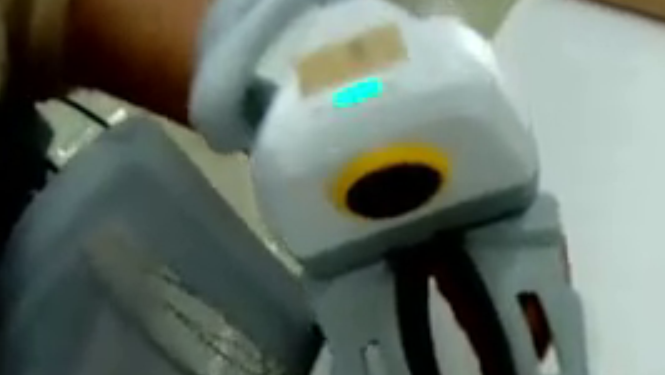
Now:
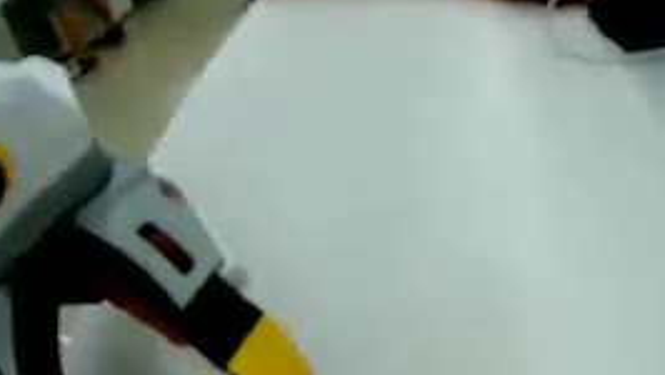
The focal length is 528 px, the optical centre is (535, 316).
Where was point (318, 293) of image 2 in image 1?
[638, 295]
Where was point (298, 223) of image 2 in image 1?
[614, 228]
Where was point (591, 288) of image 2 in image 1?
out of view
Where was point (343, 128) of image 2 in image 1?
[644, 152]
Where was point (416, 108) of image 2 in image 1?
out of view
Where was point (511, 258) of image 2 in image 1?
out of view
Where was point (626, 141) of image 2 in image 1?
out of view
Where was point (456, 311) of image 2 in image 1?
out of view
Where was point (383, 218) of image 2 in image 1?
out of view
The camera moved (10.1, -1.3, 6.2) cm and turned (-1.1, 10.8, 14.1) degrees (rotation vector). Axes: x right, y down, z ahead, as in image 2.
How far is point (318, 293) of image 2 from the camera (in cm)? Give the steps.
Same point in image 1: (638, 295)
Lens distortion: too large to triangulate
Depth by eye ≈ 23.9 cm
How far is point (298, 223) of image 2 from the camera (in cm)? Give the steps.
Same point in image 1: (614, 228)
Lens distortion: too large to triangulate
Depth by eye ≈ 26.3 cm
